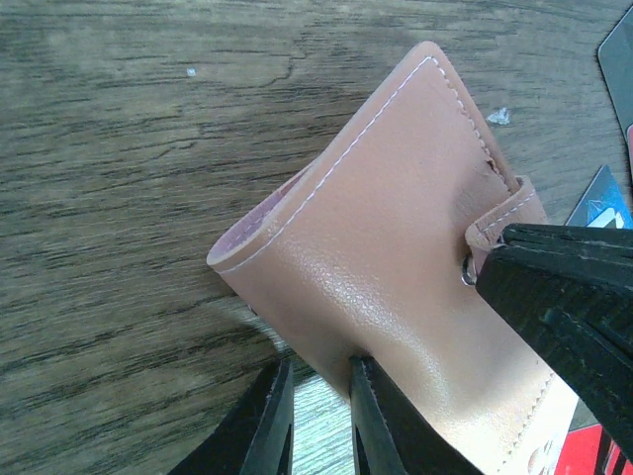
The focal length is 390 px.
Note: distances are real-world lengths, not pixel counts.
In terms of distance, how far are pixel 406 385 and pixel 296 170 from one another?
0.059 metres

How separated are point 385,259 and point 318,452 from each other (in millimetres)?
59

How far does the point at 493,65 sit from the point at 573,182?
0.060 m

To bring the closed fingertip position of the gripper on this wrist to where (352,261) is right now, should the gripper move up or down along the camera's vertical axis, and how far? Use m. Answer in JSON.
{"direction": "up", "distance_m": 0.030}

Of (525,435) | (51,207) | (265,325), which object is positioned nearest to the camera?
(51,207)

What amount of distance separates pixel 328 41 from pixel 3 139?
0.069m

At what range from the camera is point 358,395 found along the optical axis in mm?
78

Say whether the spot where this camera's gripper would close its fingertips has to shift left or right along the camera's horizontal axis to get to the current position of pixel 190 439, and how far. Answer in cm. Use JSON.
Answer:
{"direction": "left", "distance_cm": 3.1}

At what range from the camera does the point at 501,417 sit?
11.5cm

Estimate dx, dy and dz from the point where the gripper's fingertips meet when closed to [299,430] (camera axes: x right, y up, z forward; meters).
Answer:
(-0.006, -0.016, 0.007)

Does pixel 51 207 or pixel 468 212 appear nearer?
pixel 51 207

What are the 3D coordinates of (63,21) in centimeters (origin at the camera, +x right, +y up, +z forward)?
(-4.6, 3.9, 6.8)

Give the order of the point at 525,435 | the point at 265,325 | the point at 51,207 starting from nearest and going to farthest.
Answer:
the point at 51,207 → the point at 265,325 → the point at 525,435

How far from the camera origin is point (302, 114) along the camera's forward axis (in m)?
0.091

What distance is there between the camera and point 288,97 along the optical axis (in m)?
0.089

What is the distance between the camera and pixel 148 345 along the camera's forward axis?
0.268 feet

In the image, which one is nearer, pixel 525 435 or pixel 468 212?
pixel 468 212

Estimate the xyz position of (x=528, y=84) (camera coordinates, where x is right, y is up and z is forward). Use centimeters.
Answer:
(6.9, 5.2, 12.7)

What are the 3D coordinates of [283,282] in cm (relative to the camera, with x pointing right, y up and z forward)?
(-0.7, -0.8, 7.7)

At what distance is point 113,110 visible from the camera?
0.073 m

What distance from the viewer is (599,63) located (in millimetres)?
144

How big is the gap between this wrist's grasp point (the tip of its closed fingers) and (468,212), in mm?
55

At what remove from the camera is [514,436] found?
0.400 ft

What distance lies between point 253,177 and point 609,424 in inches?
3.59

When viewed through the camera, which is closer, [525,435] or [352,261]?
[352,261]

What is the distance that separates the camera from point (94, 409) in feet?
0.256

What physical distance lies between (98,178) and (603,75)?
17.5 cm
